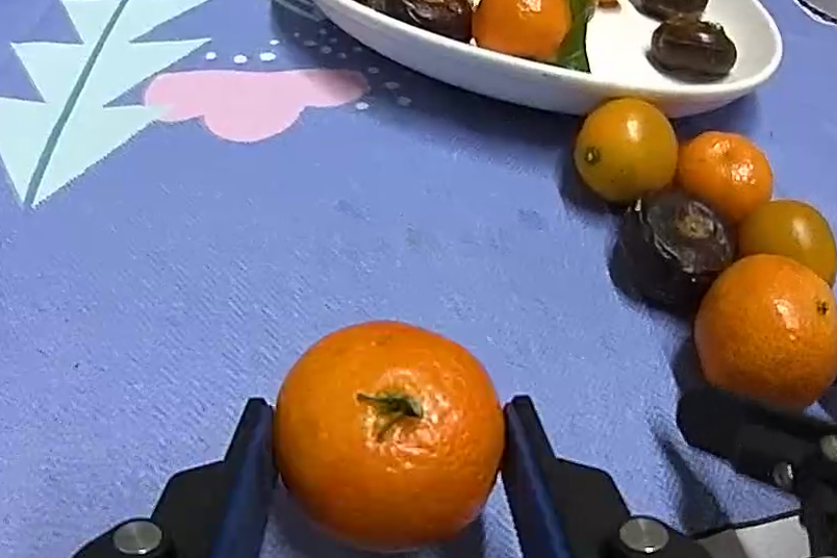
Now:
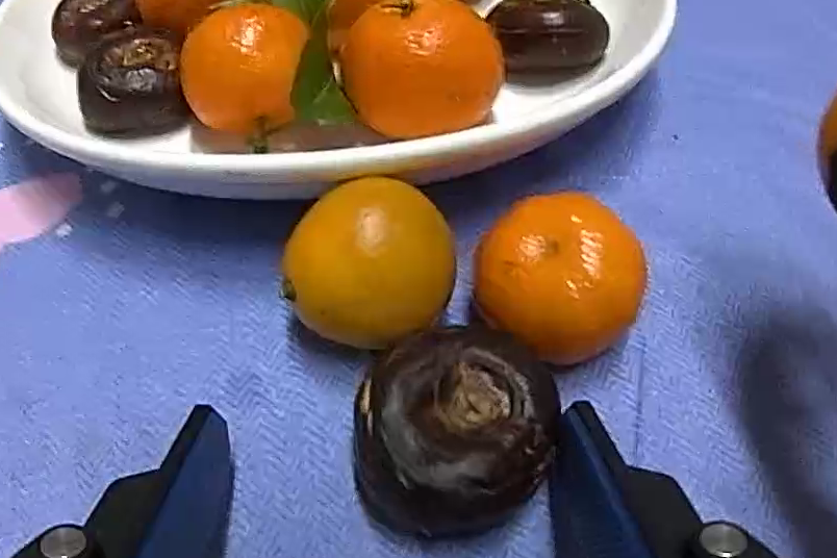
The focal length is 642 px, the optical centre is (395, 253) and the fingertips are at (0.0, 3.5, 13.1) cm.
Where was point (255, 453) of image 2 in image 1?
[548, 256]
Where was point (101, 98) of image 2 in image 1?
[409, 18]
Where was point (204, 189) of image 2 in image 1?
[509, 89]
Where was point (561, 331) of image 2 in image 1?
[730, 201]
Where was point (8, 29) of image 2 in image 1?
out of view
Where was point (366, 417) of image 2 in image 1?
[642, 221]
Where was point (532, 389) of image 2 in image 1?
[723, 228]
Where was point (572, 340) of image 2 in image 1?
[735, 208]
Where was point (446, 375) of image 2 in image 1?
[682, 208]
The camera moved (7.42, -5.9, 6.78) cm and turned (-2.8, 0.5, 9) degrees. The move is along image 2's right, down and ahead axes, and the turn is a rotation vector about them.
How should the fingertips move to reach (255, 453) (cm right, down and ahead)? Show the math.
Same point in image 1: (548, 256)
Lens distortion: small
Corrected for the turn = (548, 256) rotated by (2.8, -0.5, -9) degrees = (539, 201)
Disparity in x = 539 - 255 = 284 px
Pixels from centre = 539 - 395 = 144 px
Depth = (focal length × move right - pixels from centre × move ahead) / disparity = (642 × 7.42 - 144 × 6.78) / 284 = (4763.64 - 976.32) / 284 = 3787.32 / 284 = 13.3 cm
Right of the camera ≈ -3.0 cm
Down from the camera ≈ 4.4 cm
Offset = (right, down, depth) - fingertips = (-3.0, 4.4, 13.3) - (0.0, 3.5, 13.1) = (-3.0, 0.9, 0.2) cm
If I closed now, would that point be between the fingertips? maybe
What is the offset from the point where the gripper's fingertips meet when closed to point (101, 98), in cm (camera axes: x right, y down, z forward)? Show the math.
Same point in image 1: (409, 18)
Lens distortion: too large to triangulate
Estimated depth ≈ 17.1 cm
Right of the camera ≈ -8.7 cm
Down from the camera ≈ -4.6 cm
Offset = (right, down, depth) - fingertips = (-8.7, -4.6, 17.1) - (0.0, 3.5, 13.1) = (-8.7, -8.1, 4.0) cm
If I closed now, would that point be between the fingertips? no
